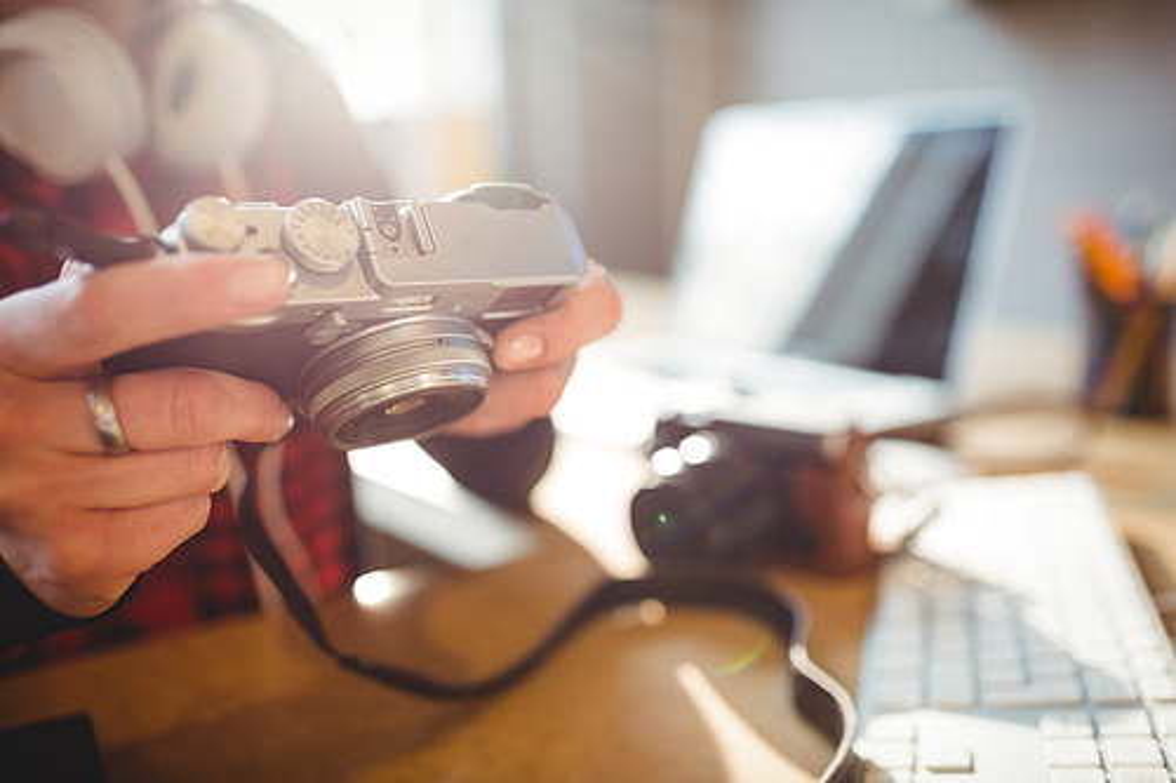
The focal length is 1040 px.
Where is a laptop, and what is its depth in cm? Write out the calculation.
Position in the image: (836, 262)
Edge pixels: (615, 412), (1024, 121)
Size in pixels = sqrt((1024 - 615)^2 + (412 - 121)^2) = 502 px
Actual size: about 29.9 cm
Distance from the camera = focal length * actual size / size in pixels = 1040 * 29.9 / 502 = 61.9 cm
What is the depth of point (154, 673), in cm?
37.5
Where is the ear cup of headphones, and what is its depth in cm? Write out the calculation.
Position in the image: (208, 92)
Edge pixels: (198, 170), (215, 12)
Size in pixels = sqrt((215 - 198)^2 + (170 - 12)^2) = 159 px
Actual size: about 6.0 cm
Distance from the camera = focal length * actual size / size in pixels = 1040 * 6.0 / 159 = 39.2 cm
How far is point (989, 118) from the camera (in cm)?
56.9
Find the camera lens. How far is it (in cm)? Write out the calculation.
Position in the image: (396, 382)
Edge pixels: (304, 407), (490, 349)
Size in pixels = sqrt((490 - 304)^2 + (407 - 349)^2) = 195 px
Actual size: about 5.2 cm
Distance from the camera = focal length * actual size / size in pixels = 1040 * 5.2 / 195 = 27.7 cm
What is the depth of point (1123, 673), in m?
0.32
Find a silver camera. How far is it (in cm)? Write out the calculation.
Position in the image: (382, 302)
Edge pixels: (109, 363), (584, 269)
Size in pixels = sqrt((584 - 109)^2 + (363 - 269)^2) = 484 px
Actual size: about 12.9 cm
Distance from the camera = focal length * actual size / size in pixels = 1040 * 12.9 / 484 = 27.7 cm
